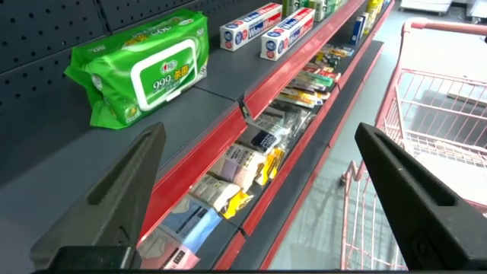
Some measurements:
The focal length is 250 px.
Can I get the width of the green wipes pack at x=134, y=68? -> 11 centimetres.
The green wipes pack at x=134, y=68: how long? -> 18 centimetres.
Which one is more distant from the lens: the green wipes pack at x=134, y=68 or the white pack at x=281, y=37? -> The white pack.
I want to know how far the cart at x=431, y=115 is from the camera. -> 174 centimetres.
